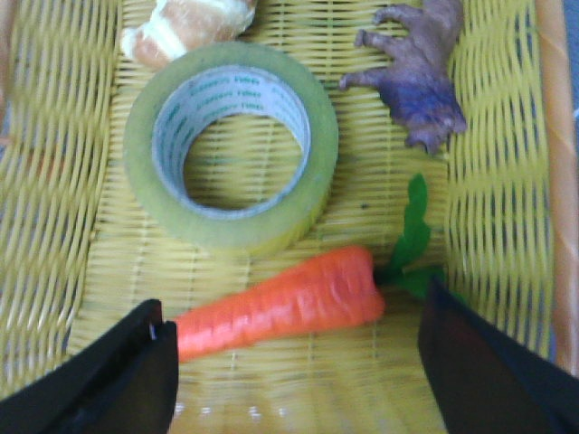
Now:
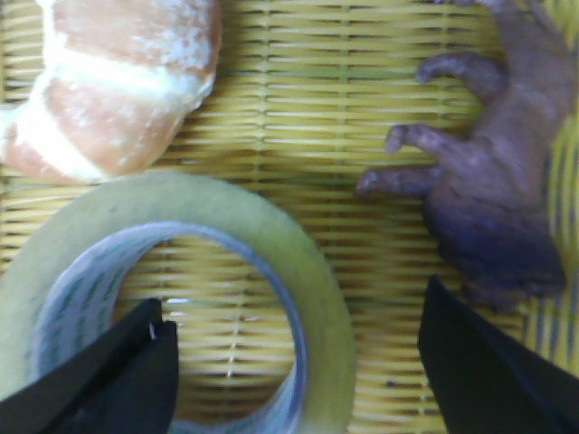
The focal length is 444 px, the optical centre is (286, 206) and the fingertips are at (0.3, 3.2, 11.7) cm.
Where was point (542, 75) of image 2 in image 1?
[440, 4]
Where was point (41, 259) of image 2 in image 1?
[160, 86]
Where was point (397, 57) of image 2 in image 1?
[361, 13]
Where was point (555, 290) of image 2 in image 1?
[459, 128]
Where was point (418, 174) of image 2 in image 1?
[375, 70]
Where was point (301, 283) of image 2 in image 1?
[307, 93]
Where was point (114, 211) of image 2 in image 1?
[202, 60]
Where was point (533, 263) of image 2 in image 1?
[443, 105]
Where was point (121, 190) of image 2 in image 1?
[207, 50]
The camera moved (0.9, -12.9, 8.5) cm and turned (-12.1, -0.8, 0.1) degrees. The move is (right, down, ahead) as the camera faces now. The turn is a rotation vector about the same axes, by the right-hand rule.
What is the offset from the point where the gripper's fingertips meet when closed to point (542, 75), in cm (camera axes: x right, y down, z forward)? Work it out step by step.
In image 1: (440, 4)
Lens distortion: small
With the camera's turn undone = (440, 4) rotated by (12.1, 0.8, -0.1) degrees = (468, -125)
Parallax in y = -125 - 75 = -200 px
Pixels from centre = -125 - 206 = -331 px
Depth = (focal length * move down - pixels from centre * move ahead) / parallax = (444 * (-12.9) - (-331) * 8.5) / (-200) = (-5727.6 - (-2813.5)) / (-200) = -2914.1 / (-200) = 14.6 cm
Right of the camera = (x - centre x) * depth / focal length = (542 - 286) * 14.6 / 444 = 8.4 cm
Down from the camera = (y - centre y) * depth / focal length = (75 - 206) * 14.6 / 444 = -4.3 cm
Offset = (right, down, depth) - fingertips = (8.4, -4.3, 14.6) - (0.3, 3.2, 11.7) = (8.1, -7.5, 2.9) cm
Between the fingers? no
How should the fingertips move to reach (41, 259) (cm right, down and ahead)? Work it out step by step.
In image 1: (160, 86)
Lens distortion: small
With the camera's turn undone = (160, 86) rotated by (12.1, 0.8, -0.1) degrees = (156, -21)
Parallax in y = -21 - 259 = -280 px
Pixels from centre = -21 - 206 = -227 px
Depth = (focal length * move down - pixels from centre * move ahead) / parallax = (444 * (-12.9) - (-227) * 8.5) / (-280) = (-5727.6 - (-1929.5)) / (-280) = -3798.1 / (-280) = 13.6 cm
Right of the camera = (x - centre x) * depth / focal length = (41 - 286) * 13.6 / 444 = -7.5 cm
Down from the camera = (y - centre y) * depth / focal length = (259 - 206) * 13.6 / 444 = 1.6 cm
Offset = (right, down, depth) - fingertips = (-7.5, 1.6, 13.6) - (0.3, 3.2, 11.7) = (-7.8, -1.6, 1.9) cm
Between the fingers? no
